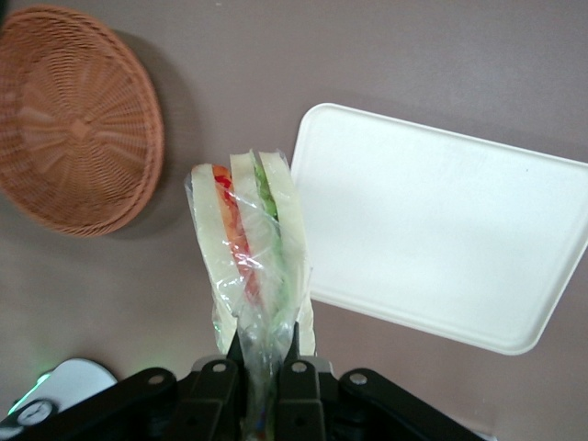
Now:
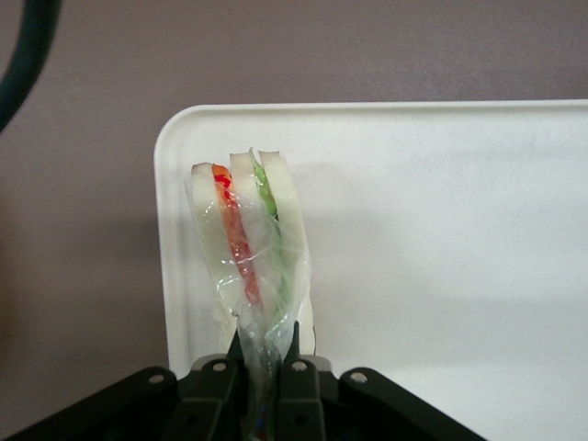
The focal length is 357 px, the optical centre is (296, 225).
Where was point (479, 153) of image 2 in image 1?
[459, 159]
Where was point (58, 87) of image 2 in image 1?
[258, 73]
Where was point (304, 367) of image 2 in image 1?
on the gripper
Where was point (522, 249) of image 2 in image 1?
[467, 210]
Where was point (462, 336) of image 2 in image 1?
[426, 247]
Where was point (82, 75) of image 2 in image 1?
[272, 71]
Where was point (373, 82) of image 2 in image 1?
[418, 111]
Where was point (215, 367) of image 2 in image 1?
on the gripper
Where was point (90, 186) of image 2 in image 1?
[260, 128]
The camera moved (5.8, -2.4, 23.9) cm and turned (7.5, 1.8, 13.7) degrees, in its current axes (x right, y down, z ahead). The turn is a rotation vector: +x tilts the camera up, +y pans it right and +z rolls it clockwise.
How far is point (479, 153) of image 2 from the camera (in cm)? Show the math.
Match in image 1: (459, 159)
Lens distortion: small
With the camera's turn undone = (459, 159) rotated by (-7.5, -1.8, -13.7) degrees = (428, 173)
Disparity in x = 428 - 479 = -51 px
Pixels from centre = 428 - 296 = 132 px
Depth = (focal length * move right - pixels from centre * move ahead) / disparity = (357 * 5.8 - 132 * 23.9) / (-51) = (2070.6 - 3154.8) / (-51) = -1084.2 / (-51) = 21.3 cm
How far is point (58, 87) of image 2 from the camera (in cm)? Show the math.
Match in image 1: (258, 73)
Lens distortion: small
With the camera's turn undone = (258, 73) rotated by (-7.5, -1.8, -13.7) degrees = (220, 138)
Disparity in x = 220 - 58 = 162 px
Pixels from centre = 220 - 296 = -76 px
Depth = (focal length * move right - pixels from centre * move ahead) / disparity = (357 * 5.8 - (-76) * 23.9) / 162 = (2070.6 - (-1816.4)) / 162 = 3887 / 162 = 24.0 cm
